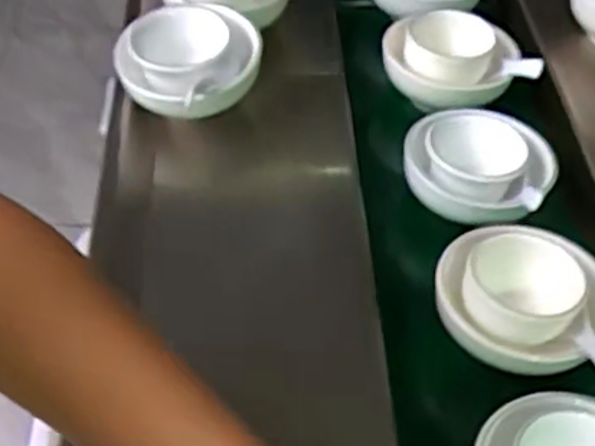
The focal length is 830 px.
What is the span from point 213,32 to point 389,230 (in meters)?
0.214

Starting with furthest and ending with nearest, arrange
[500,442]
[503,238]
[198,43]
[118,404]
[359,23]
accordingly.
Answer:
[359,23] → [198,43] → [503,238] → [500,442] → [118,404]

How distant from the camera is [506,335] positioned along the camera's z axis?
1.749ft

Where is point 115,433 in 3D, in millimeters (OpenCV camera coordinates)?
(-75, 87, 335)

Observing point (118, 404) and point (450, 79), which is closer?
point (118, 404)

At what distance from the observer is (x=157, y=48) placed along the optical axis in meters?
0.675

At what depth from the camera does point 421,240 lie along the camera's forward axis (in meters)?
0.661

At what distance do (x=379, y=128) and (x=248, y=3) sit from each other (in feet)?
0.636

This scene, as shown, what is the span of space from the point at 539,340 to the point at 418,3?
43.3cm

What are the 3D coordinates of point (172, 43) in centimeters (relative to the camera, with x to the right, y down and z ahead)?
(-9.9, -14.0, 67.2)

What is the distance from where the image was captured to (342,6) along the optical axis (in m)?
0.910

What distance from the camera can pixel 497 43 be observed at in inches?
29.29

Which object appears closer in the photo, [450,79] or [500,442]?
[500,442]

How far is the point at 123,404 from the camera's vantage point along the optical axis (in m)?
0.332

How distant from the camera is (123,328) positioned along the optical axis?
0.334 metres

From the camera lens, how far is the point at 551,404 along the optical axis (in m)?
0.477

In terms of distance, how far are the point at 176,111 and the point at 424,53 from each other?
227 mm

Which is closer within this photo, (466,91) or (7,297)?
(7,297)

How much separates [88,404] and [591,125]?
594 millimetres

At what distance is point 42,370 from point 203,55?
0.371 m

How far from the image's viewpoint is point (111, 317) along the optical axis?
33.4 centimetres

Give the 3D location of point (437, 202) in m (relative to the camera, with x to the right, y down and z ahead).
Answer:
(0.106, -0.015, 0.640)

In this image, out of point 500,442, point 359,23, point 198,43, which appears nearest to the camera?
point 500,442
